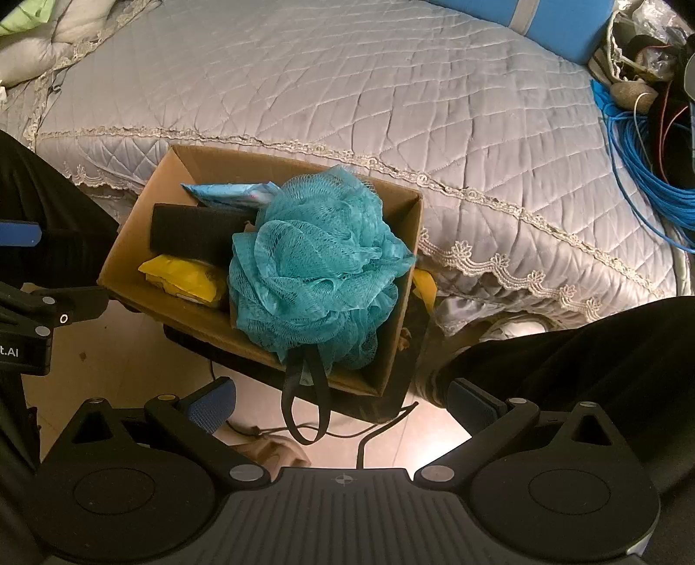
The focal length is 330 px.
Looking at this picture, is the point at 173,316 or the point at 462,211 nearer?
the point at 173,316

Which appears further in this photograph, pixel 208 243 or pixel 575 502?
pixel 208 243

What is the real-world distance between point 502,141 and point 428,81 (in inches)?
4.94

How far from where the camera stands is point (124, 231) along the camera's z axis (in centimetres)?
23.8

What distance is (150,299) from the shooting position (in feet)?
0.79

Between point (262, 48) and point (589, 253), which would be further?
point (262, 48)

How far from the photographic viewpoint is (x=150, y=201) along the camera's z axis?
0.851 feet

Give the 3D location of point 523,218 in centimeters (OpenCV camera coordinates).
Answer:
(18.9, -8.7, 29.7)

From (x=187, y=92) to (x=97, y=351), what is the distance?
690mm

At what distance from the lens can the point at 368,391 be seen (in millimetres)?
198

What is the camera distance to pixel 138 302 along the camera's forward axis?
0.23m

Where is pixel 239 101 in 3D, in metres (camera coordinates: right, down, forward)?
(-0.119, -0.229, 0.308)

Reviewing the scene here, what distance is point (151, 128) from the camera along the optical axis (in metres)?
0.31

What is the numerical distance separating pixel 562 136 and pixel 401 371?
38.1 centimetres

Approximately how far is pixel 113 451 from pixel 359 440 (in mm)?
637

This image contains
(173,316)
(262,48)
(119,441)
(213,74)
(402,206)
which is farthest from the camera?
(262,48)

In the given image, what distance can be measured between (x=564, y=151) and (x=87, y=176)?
26.83 inches

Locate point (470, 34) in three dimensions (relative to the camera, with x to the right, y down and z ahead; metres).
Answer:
(0.224, -0.471, 0.398)

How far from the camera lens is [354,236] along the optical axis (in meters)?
0.17

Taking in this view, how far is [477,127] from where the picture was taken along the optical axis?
31.0 cm

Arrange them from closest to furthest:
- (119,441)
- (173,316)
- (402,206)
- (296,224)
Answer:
(119,441), (296,224), (173,316), (402,206)

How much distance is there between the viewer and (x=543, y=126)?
1.072ft

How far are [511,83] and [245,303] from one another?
473 millimetres
